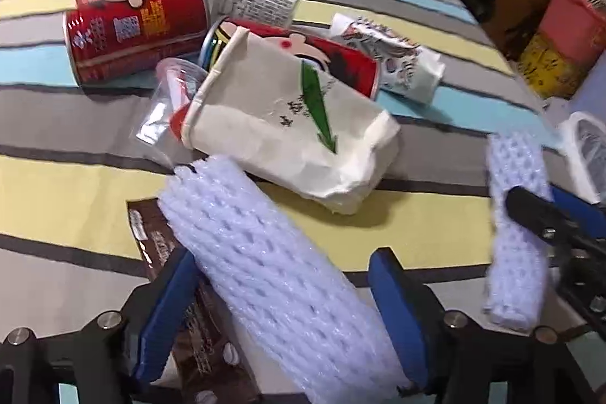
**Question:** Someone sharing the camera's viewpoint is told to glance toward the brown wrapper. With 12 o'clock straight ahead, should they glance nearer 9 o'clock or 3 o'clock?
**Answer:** 9 o'clock

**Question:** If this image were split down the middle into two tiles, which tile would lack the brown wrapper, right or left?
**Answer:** right

